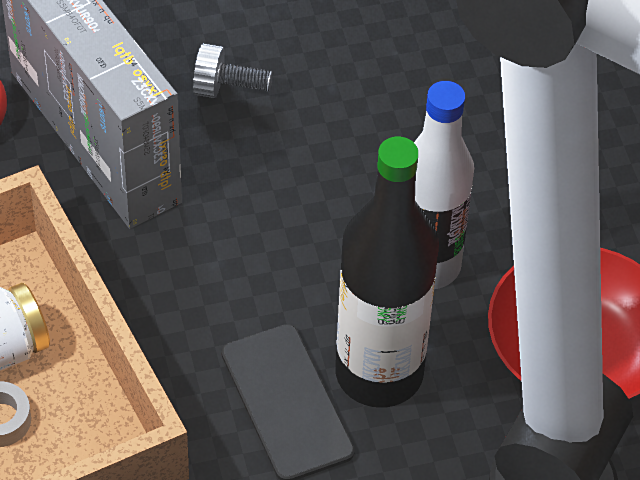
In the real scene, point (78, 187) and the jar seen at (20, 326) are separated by 0.7 ft, point to point.
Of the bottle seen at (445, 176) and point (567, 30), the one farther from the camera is the bottle seen at (445, 176).
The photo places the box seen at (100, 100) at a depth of 6.2 ft.
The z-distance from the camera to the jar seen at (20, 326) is 6.0 ft.
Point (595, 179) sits 4.9 ft from the camera.
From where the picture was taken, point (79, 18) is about 6.3 ft away.
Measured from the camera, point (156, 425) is 5.9 ft away.
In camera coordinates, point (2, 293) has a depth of 6.1 ft.
